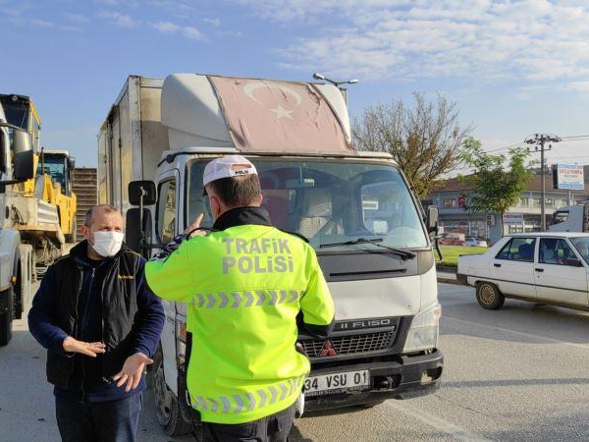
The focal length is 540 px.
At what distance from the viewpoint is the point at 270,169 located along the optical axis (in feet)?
14.2

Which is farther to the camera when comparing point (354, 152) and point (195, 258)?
point (354, 152)

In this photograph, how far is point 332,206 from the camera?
14.4 feet

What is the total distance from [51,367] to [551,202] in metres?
77.4

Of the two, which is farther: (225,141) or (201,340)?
(225,141)

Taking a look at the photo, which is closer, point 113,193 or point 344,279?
point 344,279

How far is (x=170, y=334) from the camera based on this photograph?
3.85m

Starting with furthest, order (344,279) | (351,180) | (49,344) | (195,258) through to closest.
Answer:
(351,180)
(344,279)
(49,344)
(195,258)

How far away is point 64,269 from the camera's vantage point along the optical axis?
2.68m

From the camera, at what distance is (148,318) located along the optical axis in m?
2.75

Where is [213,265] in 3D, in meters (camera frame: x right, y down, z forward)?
(-0.30, 0.17, 2.01)

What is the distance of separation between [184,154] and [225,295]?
7.99 feet

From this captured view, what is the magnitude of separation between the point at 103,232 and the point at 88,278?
9.9 inches

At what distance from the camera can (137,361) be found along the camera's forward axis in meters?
2.58

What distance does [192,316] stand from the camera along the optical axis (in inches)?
83.0

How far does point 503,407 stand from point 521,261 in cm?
534

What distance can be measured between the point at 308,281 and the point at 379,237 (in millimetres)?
2153

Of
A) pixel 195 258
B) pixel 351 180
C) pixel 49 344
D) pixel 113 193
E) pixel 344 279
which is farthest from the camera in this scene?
pixel 113 193

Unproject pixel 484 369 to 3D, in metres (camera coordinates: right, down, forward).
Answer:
(2.11, 1.65, 6.15)

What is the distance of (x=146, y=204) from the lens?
14.0 ft

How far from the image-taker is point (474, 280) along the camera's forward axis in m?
10.6

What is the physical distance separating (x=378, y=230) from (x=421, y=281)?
52cm

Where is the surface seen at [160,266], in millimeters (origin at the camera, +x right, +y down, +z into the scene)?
(-523, 178, 2109)
